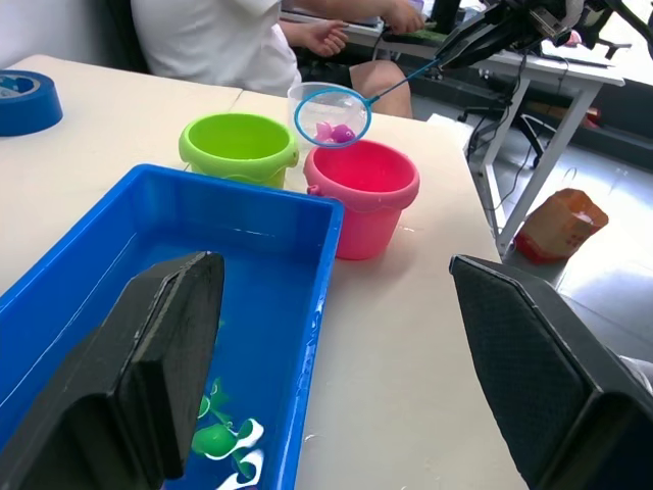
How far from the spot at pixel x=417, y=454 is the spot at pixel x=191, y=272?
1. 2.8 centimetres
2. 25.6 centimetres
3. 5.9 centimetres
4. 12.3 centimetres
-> 2.
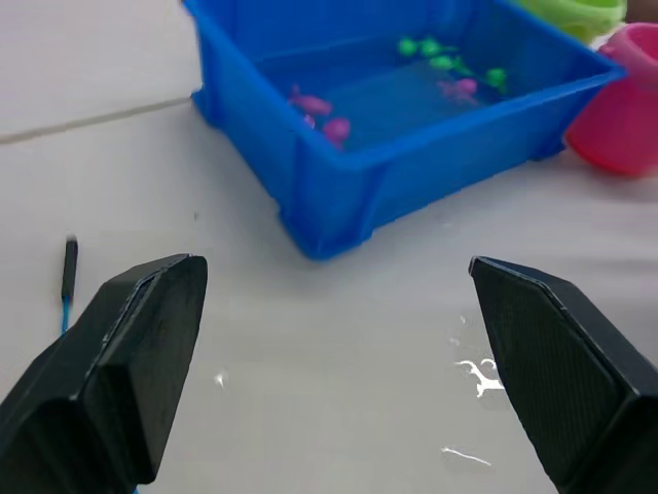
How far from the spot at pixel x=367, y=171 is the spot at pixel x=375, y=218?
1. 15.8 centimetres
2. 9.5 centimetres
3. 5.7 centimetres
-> 3.
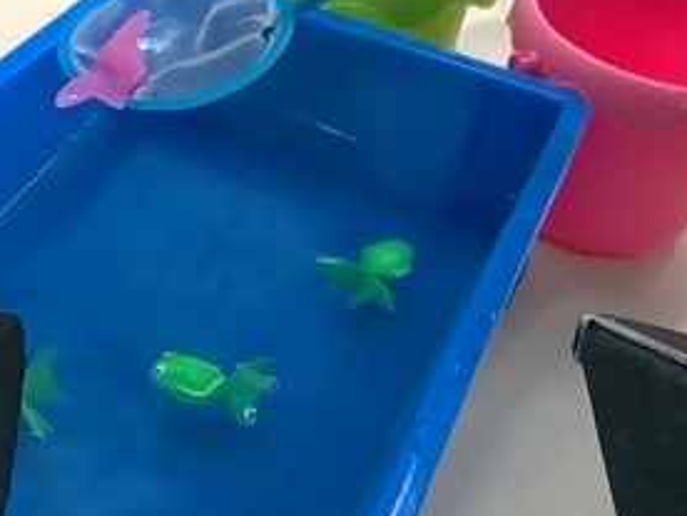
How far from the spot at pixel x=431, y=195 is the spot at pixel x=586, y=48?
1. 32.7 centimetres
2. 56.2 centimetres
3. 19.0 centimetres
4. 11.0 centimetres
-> 4.
